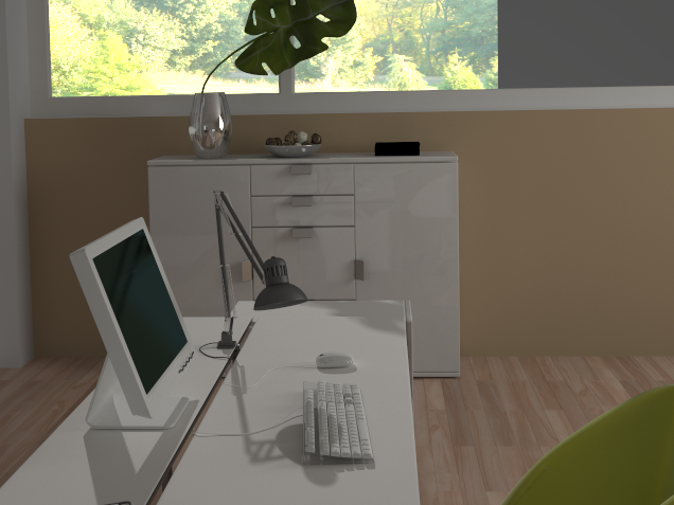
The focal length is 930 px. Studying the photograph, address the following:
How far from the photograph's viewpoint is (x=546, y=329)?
16.4 ft

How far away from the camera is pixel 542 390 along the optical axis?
177 inches

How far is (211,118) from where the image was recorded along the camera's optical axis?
4.56 m

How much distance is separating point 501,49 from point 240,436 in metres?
3.32

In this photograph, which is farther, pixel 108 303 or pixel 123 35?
pixel 123 35

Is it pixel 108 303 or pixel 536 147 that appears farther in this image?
pixel 536 147

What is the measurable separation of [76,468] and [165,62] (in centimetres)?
338

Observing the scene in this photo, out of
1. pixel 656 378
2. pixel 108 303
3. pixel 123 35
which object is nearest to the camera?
pixel 108 303

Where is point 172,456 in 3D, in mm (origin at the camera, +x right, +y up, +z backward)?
(-340, -417, -1981)

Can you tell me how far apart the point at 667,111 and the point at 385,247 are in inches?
64.1

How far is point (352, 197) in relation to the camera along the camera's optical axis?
4546 millimetres

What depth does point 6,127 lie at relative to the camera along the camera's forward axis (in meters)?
4.76

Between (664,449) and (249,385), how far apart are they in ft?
3.27

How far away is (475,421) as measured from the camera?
4.11m

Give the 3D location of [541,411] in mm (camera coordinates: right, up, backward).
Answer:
(898, -692, -4221)

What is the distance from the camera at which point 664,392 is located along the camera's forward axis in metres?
2.02

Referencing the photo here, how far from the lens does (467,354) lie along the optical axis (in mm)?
5046

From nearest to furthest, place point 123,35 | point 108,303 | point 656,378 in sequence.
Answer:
1. point 108,303
2. point 656,378
3. point 123,35

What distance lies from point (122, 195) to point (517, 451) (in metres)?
2.47

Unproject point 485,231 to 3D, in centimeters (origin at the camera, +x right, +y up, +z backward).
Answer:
(78, 11, -492)

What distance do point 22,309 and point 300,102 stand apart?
184 cm

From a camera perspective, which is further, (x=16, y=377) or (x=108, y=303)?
(x=16, y=377)

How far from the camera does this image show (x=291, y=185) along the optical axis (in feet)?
14.9
